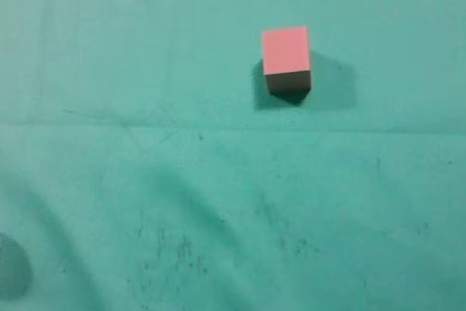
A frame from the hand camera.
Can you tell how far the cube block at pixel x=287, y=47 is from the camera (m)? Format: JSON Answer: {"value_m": 0.375}
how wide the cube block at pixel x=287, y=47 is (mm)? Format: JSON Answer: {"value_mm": 31}
